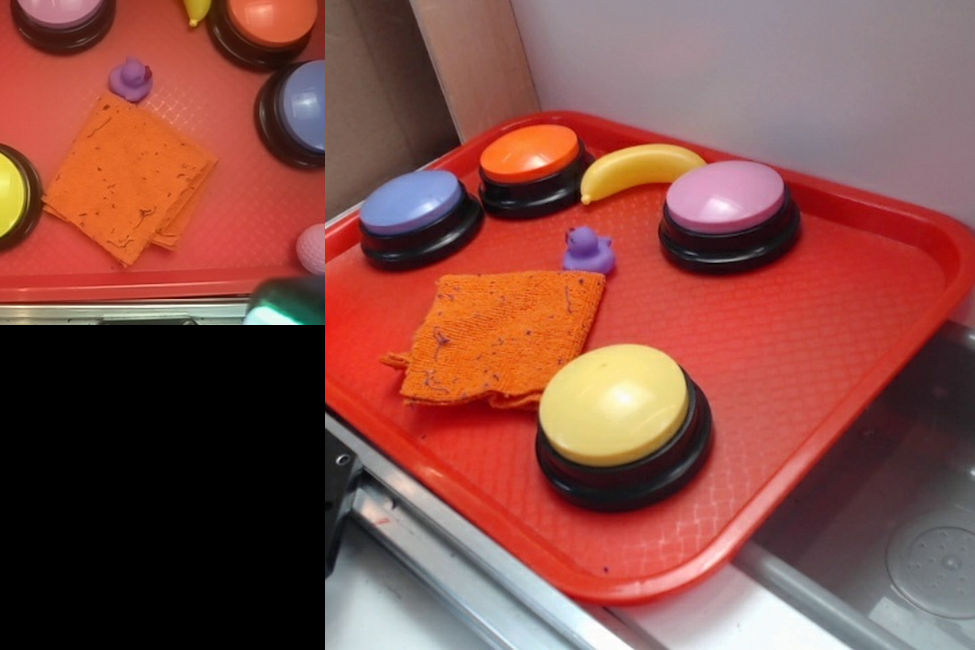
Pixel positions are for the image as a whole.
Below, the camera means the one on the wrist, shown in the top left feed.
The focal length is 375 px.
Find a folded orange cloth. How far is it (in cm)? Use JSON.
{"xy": [129, 181], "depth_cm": 27.8}
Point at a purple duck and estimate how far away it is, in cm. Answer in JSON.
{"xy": [129, 79], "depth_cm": 28.2}
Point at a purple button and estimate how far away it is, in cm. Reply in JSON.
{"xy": [322, 105], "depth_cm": 26.8}
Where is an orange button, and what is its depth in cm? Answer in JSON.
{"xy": [270, 2], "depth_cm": 27.2}
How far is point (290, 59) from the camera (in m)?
0.294
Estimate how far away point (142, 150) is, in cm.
27.9
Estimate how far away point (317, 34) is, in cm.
30.8
